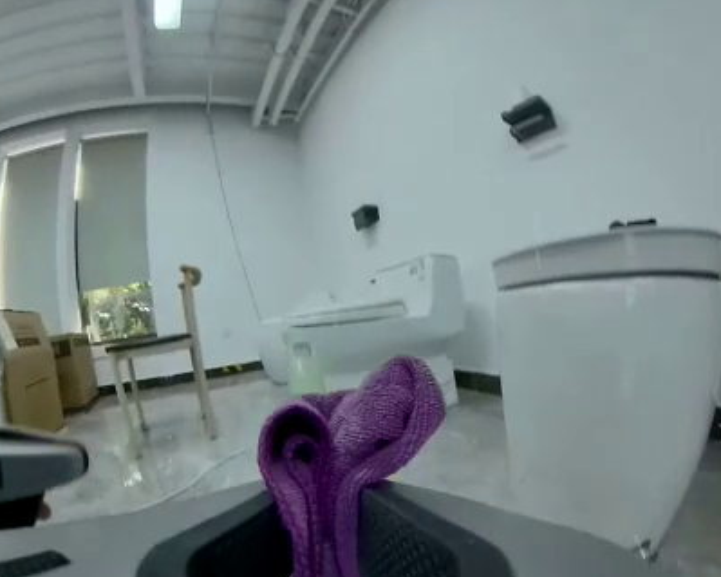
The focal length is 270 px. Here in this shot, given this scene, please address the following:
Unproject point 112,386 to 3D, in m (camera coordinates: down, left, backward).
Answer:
(0.734, 2.121, -1.689)

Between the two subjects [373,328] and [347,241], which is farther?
[347,241]

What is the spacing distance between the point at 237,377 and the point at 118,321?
1.271m

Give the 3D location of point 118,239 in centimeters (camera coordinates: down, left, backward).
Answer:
(-57.7, 222.5, -204.7)

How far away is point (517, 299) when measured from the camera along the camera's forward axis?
0.328m

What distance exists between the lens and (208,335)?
2231 mm

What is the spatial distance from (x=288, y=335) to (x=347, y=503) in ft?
2.745

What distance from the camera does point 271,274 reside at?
2594mm

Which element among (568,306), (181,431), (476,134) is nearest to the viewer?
(568,306)

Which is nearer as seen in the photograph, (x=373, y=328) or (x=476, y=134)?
(x=373, y=328)

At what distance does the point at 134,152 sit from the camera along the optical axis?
7.236 feet

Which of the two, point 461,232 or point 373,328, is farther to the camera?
point 461,232

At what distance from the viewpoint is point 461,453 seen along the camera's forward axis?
0.668m

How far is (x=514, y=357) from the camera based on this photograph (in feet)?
1.136

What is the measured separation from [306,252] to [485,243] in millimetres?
1942

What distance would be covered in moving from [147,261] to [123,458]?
2.036 metres

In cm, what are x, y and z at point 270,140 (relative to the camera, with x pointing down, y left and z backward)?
(-164.4, 93.1, -281.5)

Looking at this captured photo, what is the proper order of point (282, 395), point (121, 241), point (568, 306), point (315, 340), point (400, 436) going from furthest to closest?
point (121, 241), point (282, 395), point (315, 340), point (568, 306), point (400, 436)

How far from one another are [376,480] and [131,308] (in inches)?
112.46

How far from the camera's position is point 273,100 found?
254.2 cm

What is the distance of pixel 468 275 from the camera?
4.129ft

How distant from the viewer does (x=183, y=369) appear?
2.041 meters

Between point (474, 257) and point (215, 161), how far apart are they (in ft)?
8.516
